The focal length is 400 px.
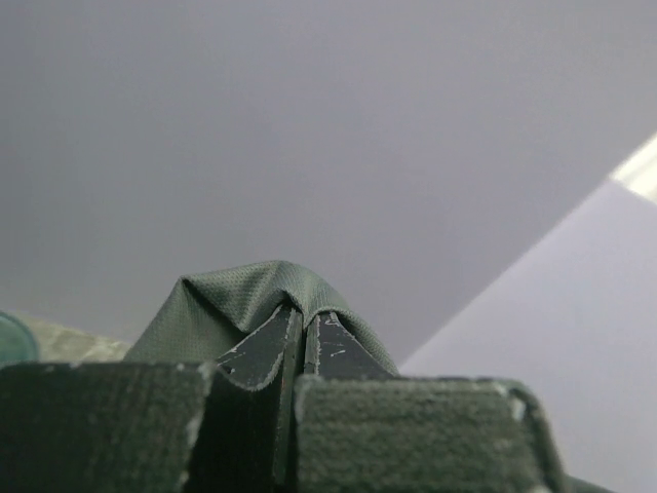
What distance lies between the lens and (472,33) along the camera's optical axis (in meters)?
0.600

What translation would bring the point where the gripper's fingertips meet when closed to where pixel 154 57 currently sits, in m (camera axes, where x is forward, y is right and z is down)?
(0.368, -0.218, -0.267)

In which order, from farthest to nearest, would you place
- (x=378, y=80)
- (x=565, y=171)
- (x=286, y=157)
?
(x=565, y=171)
(x=286, y=157)
(x=378, y=80)

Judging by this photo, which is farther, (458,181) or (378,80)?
(458,181)

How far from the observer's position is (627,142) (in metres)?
0.811

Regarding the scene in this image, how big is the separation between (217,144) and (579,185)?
29.42 inches

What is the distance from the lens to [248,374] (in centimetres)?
7.3

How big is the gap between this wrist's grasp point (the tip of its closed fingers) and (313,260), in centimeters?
64.6

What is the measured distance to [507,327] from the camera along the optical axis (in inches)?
36.40

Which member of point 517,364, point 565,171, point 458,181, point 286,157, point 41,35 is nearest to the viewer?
point 41,35

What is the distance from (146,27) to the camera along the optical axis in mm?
495

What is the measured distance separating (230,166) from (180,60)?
0.166 m

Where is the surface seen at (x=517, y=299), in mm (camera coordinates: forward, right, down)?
(931, 444, 117)

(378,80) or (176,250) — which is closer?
(378,80)

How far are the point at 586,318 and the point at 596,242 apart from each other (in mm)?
168

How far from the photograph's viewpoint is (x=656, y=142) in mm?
843

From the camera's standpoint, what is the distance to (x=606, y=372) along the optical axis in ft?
2.454

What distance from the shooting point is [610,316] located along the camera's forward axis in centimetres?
77.9

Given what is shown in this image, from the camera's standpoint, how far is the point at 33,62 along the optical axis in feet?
1.602

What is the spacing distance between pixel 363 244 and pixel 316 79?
33.5cm

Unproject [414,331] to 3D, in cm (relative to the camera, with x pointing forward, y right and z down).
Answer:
(102.6, 22.3, 21.0)

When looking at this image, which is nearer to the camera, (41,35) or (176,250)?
(41,35)

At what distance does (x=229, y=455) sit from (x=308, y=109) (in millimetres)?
611

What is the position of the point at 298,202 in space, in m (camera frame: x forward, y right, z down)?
(0.705, -0.050, -0.081)

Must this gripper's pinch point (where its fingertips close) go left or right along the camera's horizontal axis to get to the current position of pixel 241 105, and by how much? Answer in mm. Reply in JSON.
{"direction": "left", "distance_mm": 118}

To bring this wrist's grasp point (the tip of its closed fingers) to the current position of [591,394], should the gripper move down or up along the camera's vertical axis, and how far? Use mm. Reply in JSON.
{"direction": "down", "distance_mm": 258}

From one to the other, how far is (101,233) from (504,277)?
87.1cm
